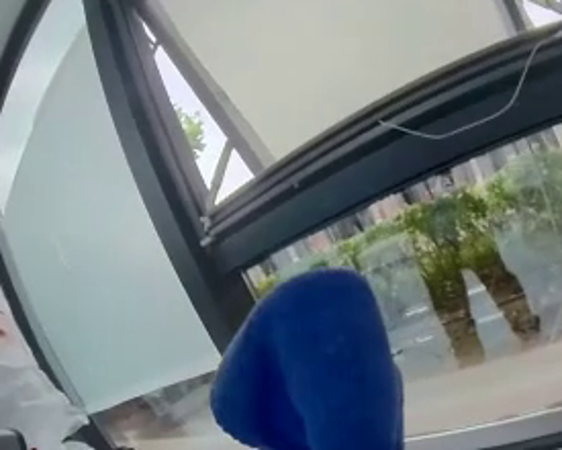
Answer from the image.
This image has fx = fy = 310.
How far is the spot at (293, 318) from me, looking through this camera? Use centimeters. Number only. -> 9.7
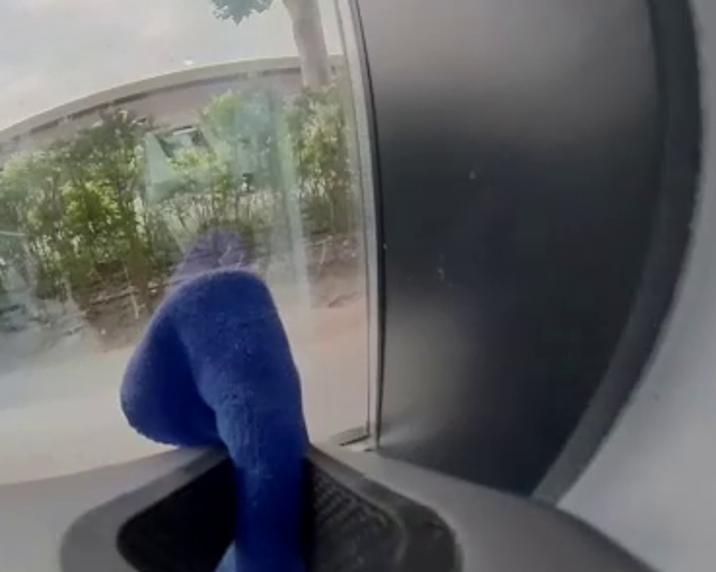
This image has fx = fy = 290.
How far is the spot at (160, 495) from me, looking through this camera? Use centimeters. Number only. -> 5.2
